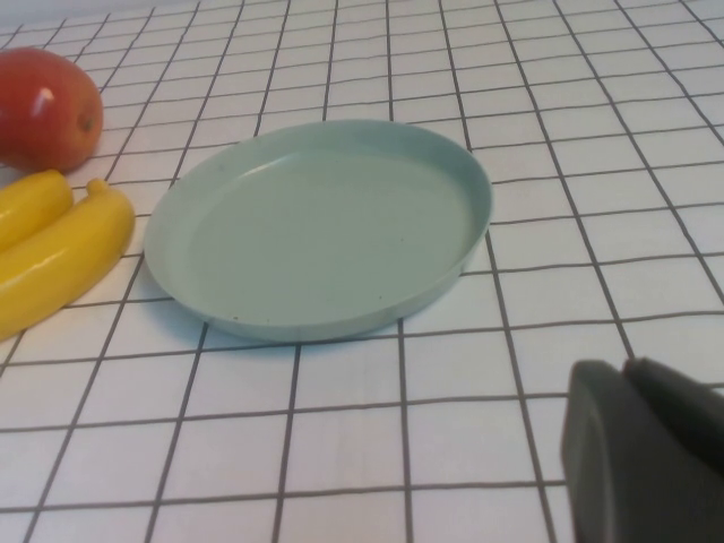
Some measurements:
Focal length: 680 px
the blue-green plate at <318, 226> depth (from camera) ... 0.390 m.
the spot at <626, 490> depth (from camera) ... 0.076 m.
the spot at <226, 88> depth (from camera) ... 0.553 m.
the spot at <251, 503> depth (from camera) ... 0.265 m.
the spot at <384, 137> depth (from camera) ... 0.439 m.
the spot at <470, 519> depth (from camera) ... 0.247 m.
